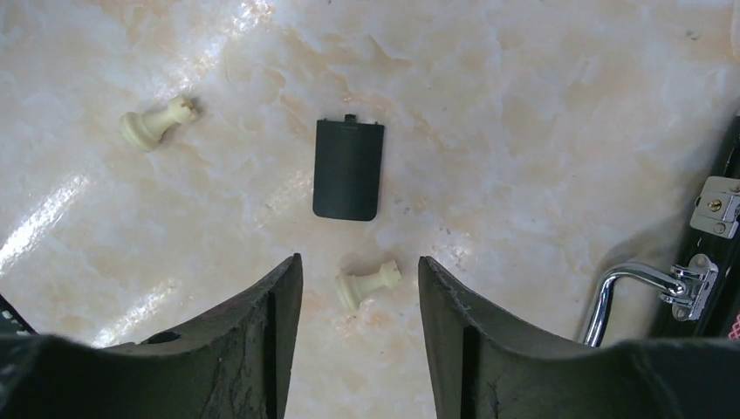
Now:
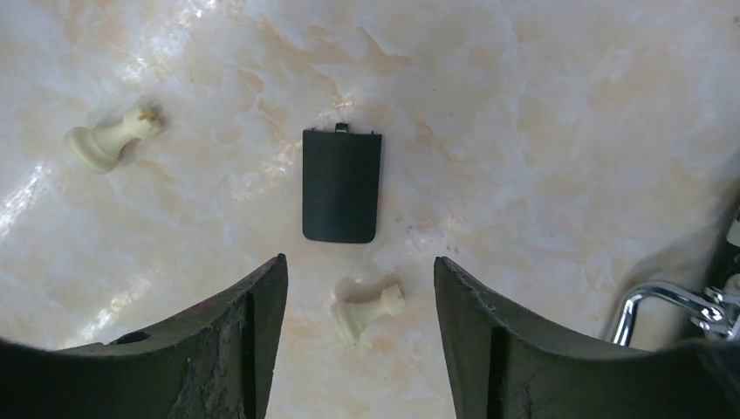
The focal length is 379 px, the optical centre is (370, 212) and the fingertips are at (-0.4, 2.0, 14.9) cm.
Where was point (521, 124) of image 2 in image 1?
[505, 119]
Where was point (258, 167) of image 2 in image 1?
[277, 151]
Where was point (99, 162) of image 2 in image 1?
[146, 141]
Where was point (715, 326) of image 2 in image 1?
[679, 300]
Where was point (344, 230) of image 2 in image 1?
[349, 209]
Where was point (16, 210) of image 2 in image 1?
[70, 185]
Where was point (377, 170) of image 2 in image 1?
[379, 157]
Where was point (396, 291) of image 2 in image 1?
[393, 266]
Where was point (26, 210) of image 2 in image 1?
[78, 185]
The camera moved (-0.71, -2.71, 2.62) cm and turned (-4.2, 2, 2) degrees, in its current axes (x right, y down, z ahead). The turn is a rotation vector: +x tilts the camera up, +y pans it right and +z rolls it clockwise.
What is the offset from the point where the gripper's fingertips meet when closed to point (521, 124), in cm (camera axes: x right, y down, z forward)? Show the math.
Match in image 1: (505, 119)
Lens distortion: small
With the camera's turn undone = (505, 119) rotated by (4.2, -2, -2) degrees = (489, 86)
Shift in y = 86 - 124 = -38 px
Pixels from centre = 86 - 212 = -126 px
Depth = (focal length × move down - pixels from centre × move ahead) / shift = (379 × (-2.71) - (-126) × 2.62) / (-38) = (-1027.09 - (-330.12)) / (-38) = -696.97 / (-38) = 18.3 cm
Right of the camera = (x - centre x) × depth / focal length = (521 - 370) × 18.3 / 379 = 7.3 cm
Down from the camera = (y - centre y) × depth / focal length = (124 - 212) × 18.3 / 379 = -4.2 cm
Offset = (right, down, depth) - fingertips = (7.3, -4.2, 18.3) - (-0.4, 2.0, 14.9) = (7.7, -6.2, 3.4) cm
Between the fingers? no
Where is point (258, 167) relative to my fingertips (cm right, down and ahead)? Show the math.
Match in image 1: (277, 151)
Lens distortion: small
With the camera's turn undone = (277, 151) rotated by (4.2, -2, -2) degrees = (259, 125)
Shift in y = 125 - 167 = -42 px
Pixels from centre = 125 - 212 = -87 px
Depth = (focal length × move down - pixels from centre × move ahead) / shift = (379 × (-2.71) - (-87) × 2.62) / (-42) = (-1027.09 - (-227.94)) / (-42) = -799.15 / (-42) = 19.0 cm
Right of the camera = (x - centre x) × depth / focal length = (258 - 370) × 19.0 / 379 = -5.6 cm
Down from the camera = (y - centre y) × depth / focal length = (167 - 212) × 19.0 / 379 = -2.3 cm
Offset = (right, down, depth) - fingertips = (-5.6, -2.3, 19.0) - (-0.4, 2.0, 14.9) = (-5.2, -4.3, 4.1) cm
Between the fingers? no
